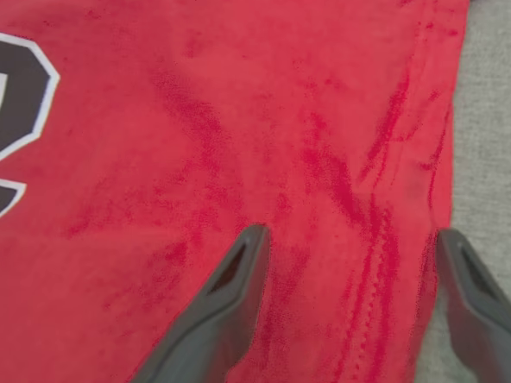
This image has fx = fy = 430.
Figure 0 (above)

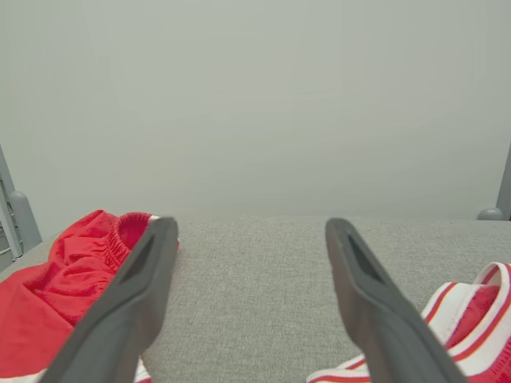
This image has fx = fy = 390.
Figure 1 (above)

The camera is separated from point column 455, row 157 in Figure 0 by 4.6 inches.
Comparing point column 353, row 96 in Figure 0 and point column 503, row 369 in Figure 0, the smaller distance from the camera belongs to point column 503, row 369 in Figure 0.
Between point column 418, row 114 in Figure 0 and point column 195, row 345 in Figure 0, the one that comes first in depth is point column 195, row 345 in Figure 0.
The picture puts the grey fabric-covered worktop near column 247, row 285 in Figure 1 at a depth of 12.5 inches.
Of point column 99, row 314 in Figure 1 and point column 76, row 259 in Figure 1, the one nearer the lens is point column 99, row 314 in Figure 1.
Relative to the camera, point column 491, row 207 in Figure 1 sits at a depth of 26.6 inches.
